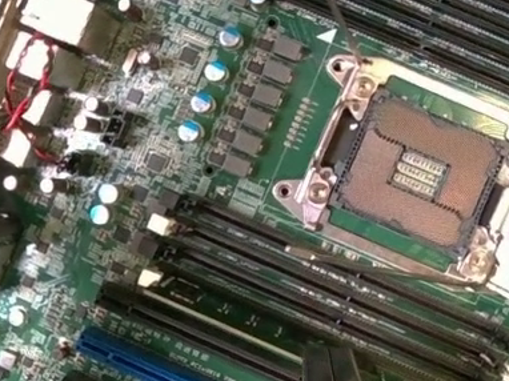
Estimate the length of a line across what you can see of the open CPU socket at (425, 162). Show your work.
Real size ≈ 7.7 cm
Endpoints: (384, 261), (456, 89)
Size in the image = √((456 − 384)² + (261 − 89)²) = 186 px
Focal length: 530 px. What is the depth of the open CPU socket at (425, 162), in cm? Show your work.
Distance = focal length × real size ÷ size in the image = 530 × 7.7 ÷ 186 = 21.9 cm
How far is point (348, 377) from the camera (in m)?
0.125
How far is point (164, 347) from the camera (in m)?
0.219
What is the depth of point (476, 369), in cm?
20.9
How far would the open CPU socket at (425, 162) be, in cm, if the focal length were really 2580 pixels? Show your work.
Distance = focal length × real size ÷ size in the image = 2580 × 7.7 ÷ 186 = 106.8 cm
